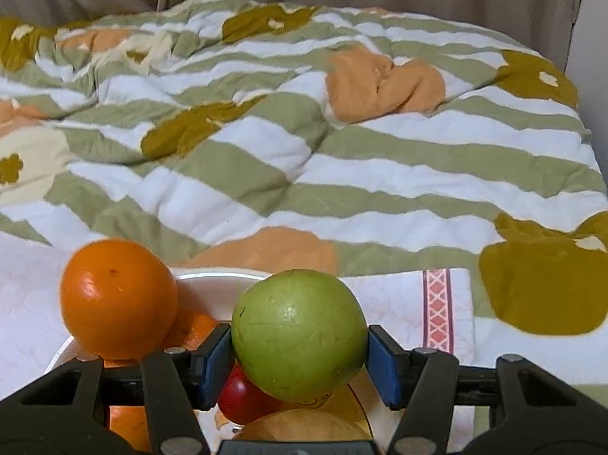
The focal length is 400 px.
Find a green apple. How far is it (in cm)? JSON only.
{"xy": [299, 334], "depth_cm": 11.7}
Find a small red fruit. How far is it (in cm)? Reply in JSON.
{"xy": [240, 398], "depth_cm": 17.3}
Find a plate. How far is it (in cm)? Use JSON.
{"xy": [205, 284], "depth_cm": 20.9}
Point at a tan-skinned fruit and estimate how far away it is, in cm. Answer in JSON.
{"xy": [302, 428], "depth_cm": 12.4}
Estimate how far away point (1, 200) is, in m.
0.605
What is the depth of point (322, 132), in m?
0.618
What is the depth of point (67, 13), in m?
1.080
